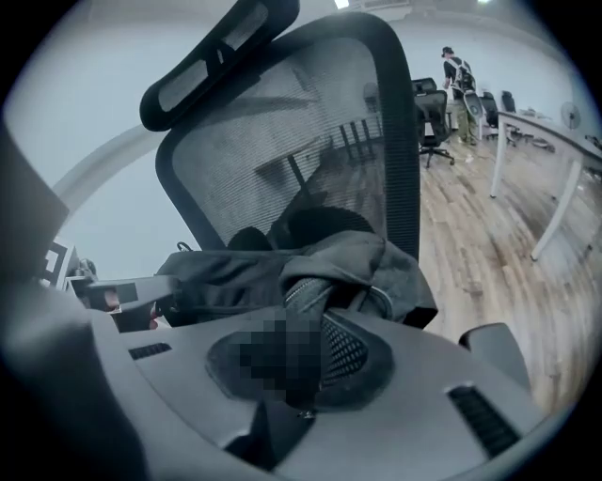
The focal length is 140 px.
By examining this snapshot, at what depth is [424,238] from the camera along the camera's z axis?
815mm

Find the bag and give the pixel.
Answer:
(329,259)

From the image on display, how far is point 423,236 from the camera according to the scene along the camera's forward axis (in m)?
0.827
